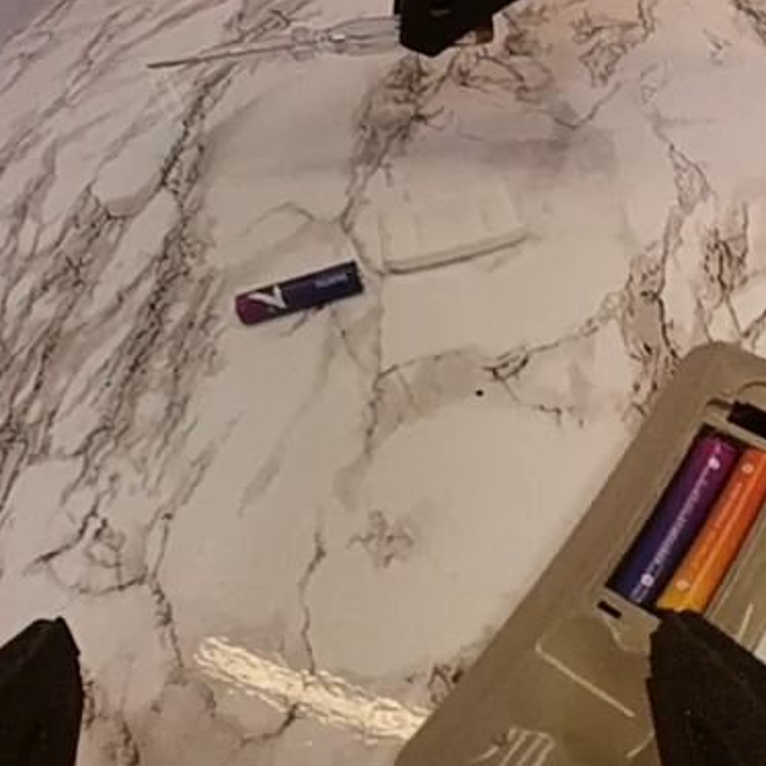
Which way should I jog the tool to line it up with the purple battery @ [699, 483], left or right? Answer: Right
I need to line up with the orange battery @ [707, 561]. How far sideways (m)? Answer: Right 0.070 metres
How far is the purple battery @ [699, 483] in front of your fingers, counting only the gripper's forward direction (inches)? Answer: Approximately 1.7 inches
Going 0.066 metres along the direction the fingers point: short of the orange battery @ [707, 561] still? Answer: No
